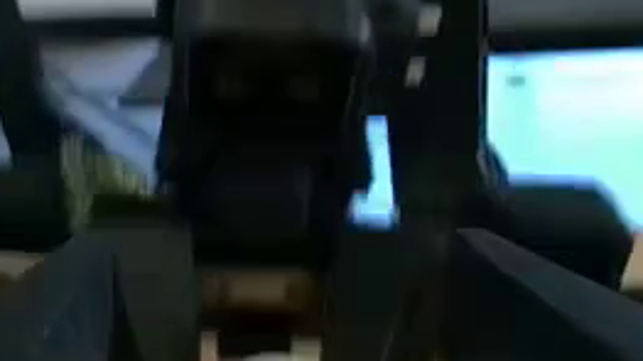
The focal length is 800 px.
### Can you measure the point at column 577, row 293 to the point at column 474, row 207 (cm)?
Around 12.7 cm, point to point.

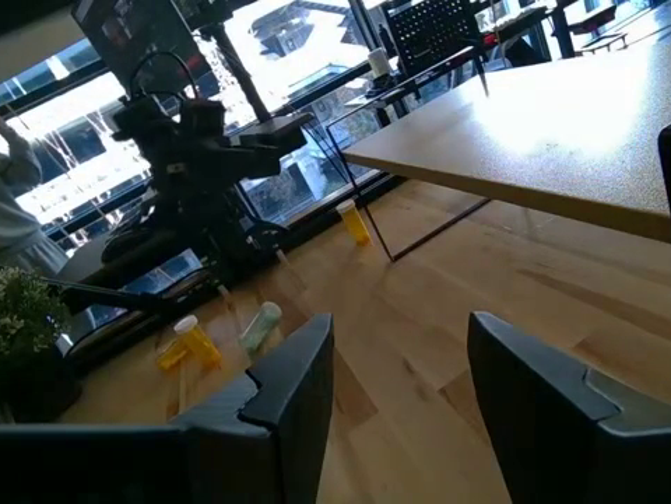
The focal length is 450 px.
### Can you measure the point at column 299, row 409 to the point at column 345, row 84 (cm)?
Around 321.5 cm, point to point.

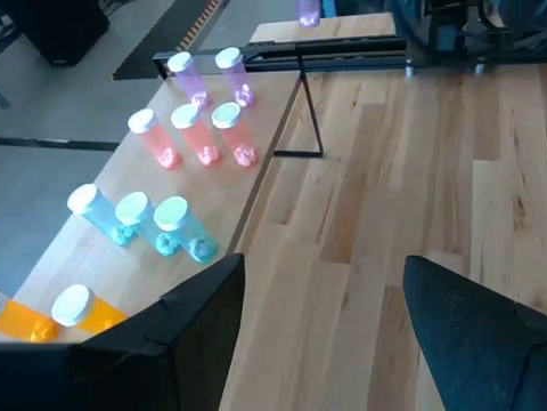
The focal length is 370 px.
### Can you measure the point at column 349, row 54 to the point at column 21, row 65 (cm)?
Around 367.3 cm, point to point.

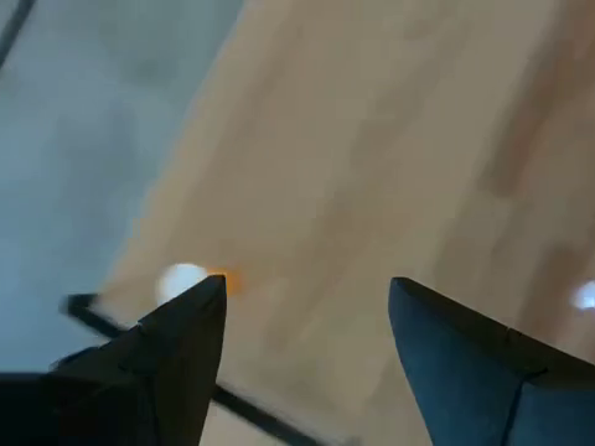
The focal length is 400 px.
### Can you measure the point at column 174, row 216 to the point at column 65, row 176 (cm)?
Around 132.2 cm, point to point.

